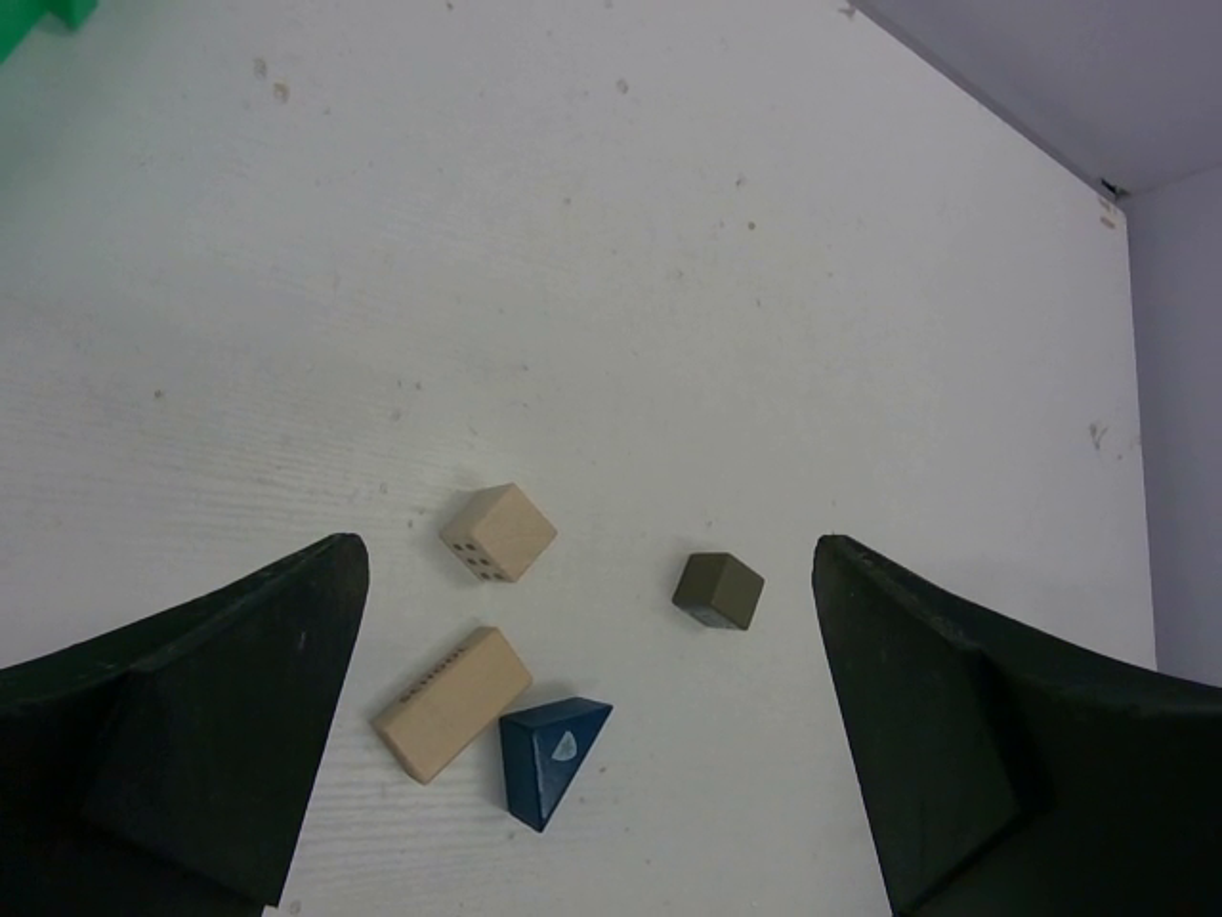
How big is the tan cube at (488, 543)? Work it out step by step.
Actual span ~ 3.9 cm
Opposite edges: (465, 567), (530, 502)
Span in pixels = sqrt((530 - 465)**2 + (567 - 502)**2) = 92 px
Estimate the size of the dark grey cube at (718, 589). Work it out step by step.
Actual span ~ 4.0 cm
Opposite edges: (681, 575), (756, 605)
Span in pixels = sqrt((756 - 681)**2 + (605 - 575)**2) = 81 px
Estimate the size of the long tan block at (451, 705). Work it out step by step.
Actual span ~ 6.0 cm
Opposite edges: (395, 756), (513, 650)
Span in pixels = sqrt((513 - 395)**2 + (756 - 650)**2) = 159 px
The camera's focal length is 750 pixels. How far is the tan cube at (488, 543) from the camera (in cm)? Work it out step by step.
Distance = focal length * actual span / span in pixels = 750 * 3.9 / 92 = 31.8 cm
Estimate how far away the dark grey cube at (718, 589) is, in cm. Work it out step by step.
Distance = focal length * actual span / span in pixels = 750 * 4.0 / 81 = 37.0 cm
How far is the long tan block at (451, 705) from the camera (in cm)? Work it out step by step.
Distance = focal length * actual span / span in pixels = 750 * 6.0 / 159 = 28.3 cm
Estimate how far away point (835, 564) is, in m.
0.138
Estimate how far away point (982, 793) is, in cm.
8.2
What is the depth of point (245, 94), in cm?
28.9
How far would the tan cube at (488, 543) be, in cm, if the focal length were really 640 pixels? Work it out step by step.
Distance = focal length * actual span / span in pixels = 640 * 3.9 / 92 = 27.1 cm
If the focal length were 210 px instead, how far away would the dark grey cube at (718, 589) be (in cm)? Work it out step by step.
Distance = focal length * actual span / span in pixels = 210 * 4.0 / 81 = 10.4 cm
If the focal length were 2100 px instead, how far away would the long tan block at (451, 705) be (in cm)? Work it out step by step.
Distance = focal length * actual span / span in pixels = 2100 * 6.0 / 159 = 79.2 cm
